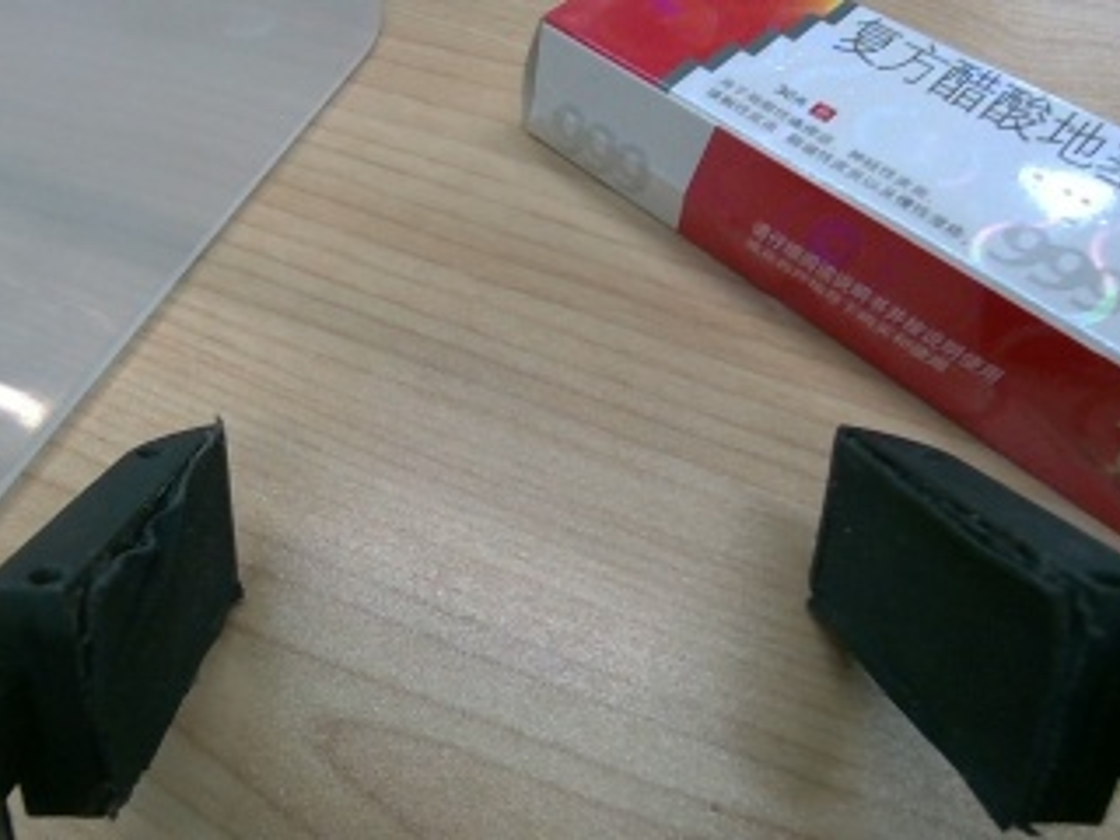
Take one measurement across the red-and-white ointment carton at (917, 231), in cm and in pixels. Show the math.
Actual size ≈ 4.7 cm
Edges: (844, 341), (1020, 80)
Size in the image = √((1020 - 844)² + (341 - 80)²) = 315 px
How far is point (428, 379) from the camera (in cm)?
11.9
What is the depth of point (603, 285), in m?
0.128
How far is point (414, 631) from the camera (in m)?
0.100
